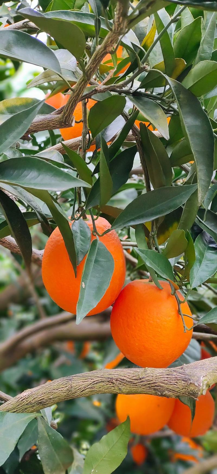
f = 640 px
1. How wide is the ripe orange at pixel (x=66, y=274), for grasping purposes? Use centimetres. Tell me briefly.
Something like 7.3 cm.
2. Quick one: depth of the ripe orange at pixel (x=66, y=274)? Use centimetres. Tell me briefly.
53.9 cm, roughly.
